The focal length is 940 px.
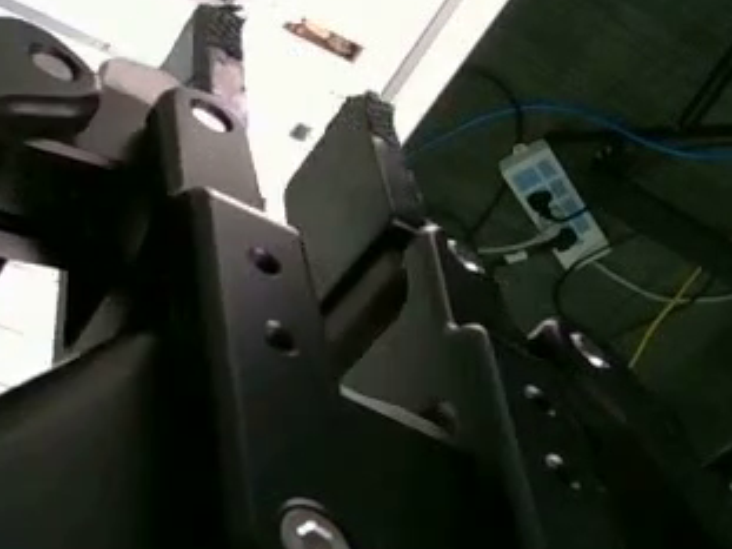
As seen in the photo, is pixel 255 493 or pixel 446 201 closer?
pixel 255 493

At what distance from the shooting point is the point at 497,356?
0.110 metres

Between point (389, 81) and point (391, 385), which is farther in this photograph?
point (389, 81)

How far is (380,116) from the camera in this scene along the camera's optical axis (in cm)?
15.9

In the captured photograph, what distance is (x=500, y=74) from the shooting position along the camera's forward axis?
1302 mm

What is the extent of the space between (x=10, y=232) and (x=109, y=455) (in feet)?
0.143

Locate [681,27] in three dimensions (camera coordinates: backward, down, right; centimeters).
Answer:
(-128.7, -32.0, 40.2)

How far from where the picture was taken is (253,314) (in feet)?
0.289

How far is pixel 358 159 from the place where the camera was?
151 mm

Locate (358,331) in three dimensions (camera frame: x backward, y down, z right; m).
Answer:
(-0.133, 0.008, -0.001)

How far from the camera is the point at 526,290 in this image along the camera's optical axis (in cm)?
155.5

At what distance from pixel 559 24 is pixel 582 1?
0.040 meters

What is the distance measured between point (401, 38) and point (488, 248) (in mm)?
1136

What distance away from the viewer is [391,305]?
0.436 ft

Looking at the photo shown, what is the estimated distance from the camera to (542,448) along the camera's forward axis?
0.099 metres

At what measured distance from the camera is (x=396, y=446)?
0.096m

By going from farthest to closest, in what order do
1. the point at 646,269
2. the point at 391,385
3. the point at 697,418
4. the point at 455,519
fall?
the point at 697,418
the point at 646,269
the point at 391,385
the point at 455,519

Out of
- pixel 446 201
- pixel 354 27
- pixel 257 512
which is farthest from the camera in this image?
pixel 446 201

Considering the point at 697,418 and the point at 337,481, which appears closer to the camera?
the point at 337,481

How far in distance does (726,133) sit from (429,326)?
3.880ft

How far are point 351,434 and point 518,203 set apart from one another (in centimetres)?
138.3

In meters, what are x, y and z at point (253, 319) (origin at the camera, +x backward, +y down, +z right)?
(-0.087, 0.004, -0.011)

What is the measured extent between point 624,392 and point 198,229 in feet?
0.215
